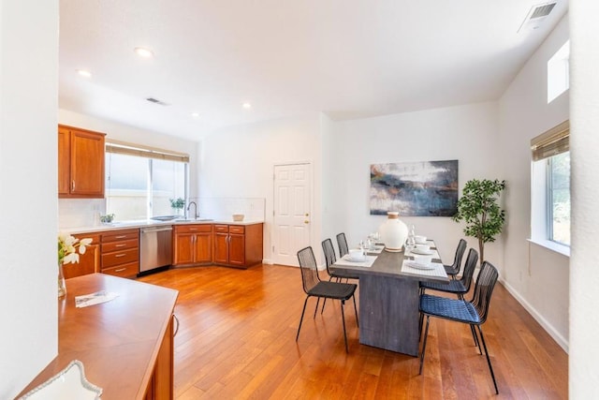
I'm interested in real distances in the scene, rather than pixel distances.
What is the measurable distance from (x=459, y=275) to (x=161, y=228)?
541 cm

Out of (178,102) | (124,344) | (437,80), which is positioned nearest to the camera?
(124,344)

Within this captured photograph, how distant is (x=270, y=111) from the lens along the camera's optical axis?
15.8ft

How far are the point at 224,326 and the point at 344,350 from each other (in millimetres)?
1247

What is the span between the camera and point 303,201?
501cm

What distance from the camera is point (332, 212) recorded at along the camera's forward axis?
5.34 m

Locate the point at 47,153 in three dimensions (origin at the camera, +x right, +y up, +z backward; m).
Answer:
(-0.78, 0.14, -0.82)

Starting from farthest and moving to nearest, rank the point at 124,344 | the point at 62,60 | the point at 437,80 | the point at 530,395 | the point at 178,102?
the point at 178,102 → the point at 437,80 → the point at 62,60 → the point at 530,395 → the point at 124,344

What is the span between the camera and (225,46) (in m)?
2.79

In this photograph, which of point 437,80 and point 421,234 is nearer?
point 437,80

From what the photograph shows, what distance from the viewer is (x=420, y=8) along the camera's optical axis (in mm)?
2264

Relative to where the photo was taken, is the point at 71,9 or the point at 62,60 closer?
the point at 71,9

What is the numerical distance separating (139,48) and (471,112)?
493 centimetres

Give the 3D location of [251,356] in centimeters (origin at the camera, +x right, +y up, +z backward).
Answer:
(-40, -131, -222)

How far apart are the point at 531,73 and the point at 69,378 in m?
4.51

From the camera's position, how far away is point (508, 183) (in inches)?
155

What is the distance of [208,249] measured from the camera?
5.21m

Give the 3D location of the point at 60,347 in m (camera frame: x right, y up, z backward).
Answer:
(-0.89, -0.55, -0.99)

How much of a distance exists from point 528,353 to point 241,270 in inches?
159

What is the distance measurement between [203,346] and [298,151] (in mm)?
3588

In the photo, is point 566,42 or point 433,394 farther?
point 566,42

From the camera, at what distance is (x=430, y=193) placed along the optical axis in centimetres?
477

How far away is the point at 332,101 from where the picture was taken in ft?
14.3
